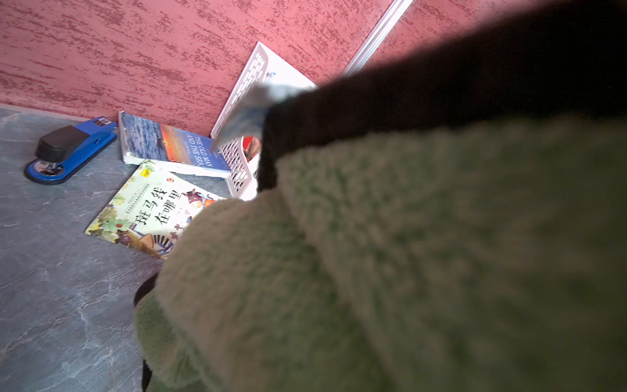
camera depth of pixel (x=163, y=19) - 394 mm
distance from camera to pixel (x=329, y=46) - 668 mm
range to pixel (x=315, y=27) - 592 mm
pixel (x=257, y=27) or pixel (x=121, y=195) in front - pixel (x=121, y=195)
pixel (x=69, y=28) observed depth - 340 mm
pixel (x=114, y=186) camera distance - 372 mm
